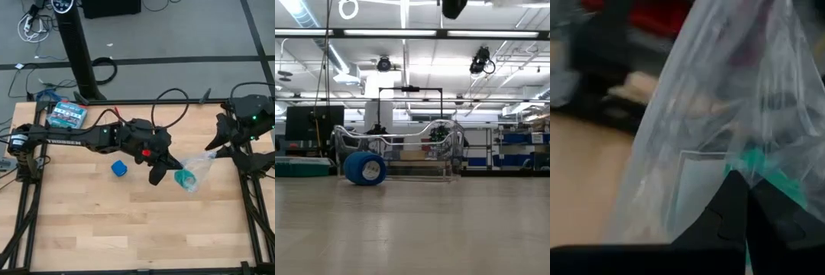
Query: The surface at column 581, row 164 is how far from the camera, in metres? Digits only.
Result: 0.444
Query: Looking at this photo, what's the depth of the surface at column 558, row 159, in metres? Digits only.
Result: 0.433
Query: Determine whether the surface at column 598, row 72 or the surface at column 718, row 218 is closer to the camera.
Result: surface at column 718, row 218
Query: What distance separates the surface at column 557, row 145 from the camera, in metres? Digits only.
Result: 0.447
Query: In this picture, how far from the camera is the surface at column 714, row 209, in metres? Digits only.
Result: 0.072
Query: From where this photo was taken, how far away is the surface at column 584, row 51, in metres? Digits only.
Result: 0.403
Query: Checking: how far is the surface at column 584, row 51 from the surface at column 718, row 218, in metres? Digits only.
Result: 0.390
